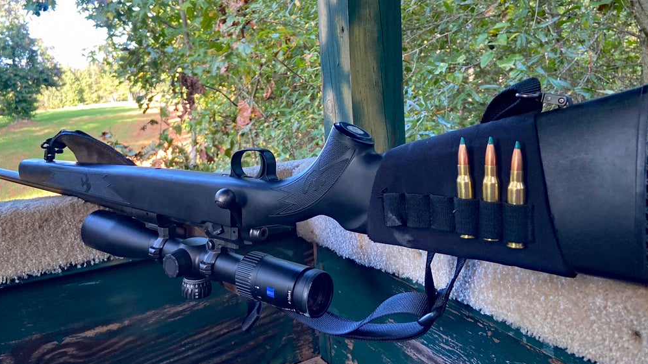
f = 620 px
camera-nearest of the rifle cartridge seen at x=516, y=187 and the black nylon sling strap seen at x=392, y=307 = rifle cartridge
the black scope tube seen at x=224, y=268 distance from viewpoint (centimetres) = 63.6
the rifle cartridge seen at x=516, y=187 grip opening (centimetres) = 1.2
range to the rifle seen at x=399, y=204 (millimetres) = 497
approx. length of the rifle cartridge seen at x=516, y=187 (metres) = 0.073
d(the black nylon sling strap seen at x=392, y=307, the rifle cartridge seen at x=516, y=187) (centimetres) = 17.5
